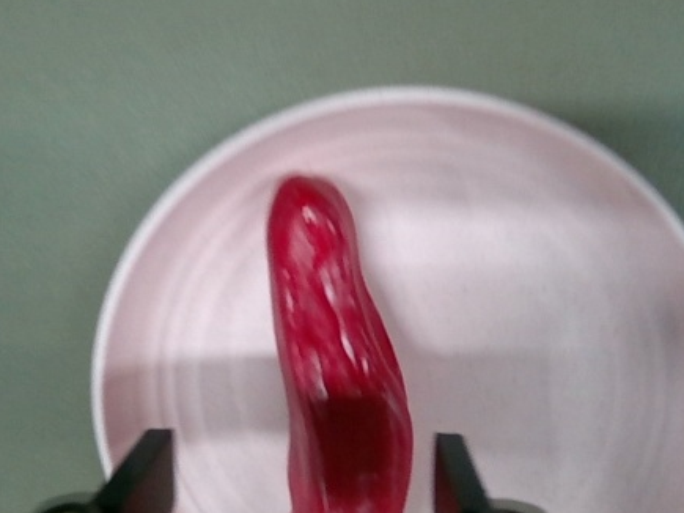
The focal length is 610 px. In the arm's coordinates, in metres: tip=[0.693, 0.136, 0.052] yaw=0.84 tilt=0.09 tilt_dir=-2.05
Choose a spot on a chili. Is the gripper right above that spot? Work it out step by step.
Chili: pixel (337, 402)
Spot straight below the gripper: (310, 458)
Gap right in the picture ≈ 0.008 m
Gap up in the picture ≈ 0.018 m
Picture right, in the arm's axes = (cos(yaw), sin(yaw)) = (cos(0.84), sin(0.84)) = (0.667, 0.745)
Picture up, in the arm's axes = (-sin(yaw), cos(yaw)) = (-0.745, 0.667)
Move = gap right × picture right + gap up × picture up = 0.008 × (0.667, 0.745) + 0.018 × (-0.745, 0.667) = (-0.008, 0.018) m
Goal = tip + move = (0.693, 0.136) + (-0.008, 0.018) = (0.685, 0.154) m
Distance to move = √((-0.008)² + 0.018²) = 0.01970 m
Lined up (within 0.02 m)? 0.01970 < 0.02, so yes
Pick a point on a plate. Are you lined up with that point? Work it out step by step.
Plate: pixel (541, 339)
Spot straight below the gripper: (310, 458)
Gap right in the picture ≈ 0.072 m
Gap up in the picture ≈ 0.027 m
Picture right, in the arm's axes = (cos(yaw), sin(yaw)) = (cos(0.84), sin(0.84)) = (0.667, 0.745)
Picture up, in the arm's axes = (-sin(yaw), cos(yaw)) = (-0.745, 0.667)
Move = gap right × picture right + gap up × picture up = 0.072 × (0.667, 0.745) + 0.027 × (-0.745, 0.667) = (0.028, 0.072) m
Goal = tip + move = (0.693, 0.136) + (0.028, 0.072) = (0.721, 0.208) m
Distance to move = √(0.028² + 0.072²) = 0.077 m
Lined up (within 0.02 m)? 0.077 ≥ 0.02, so no
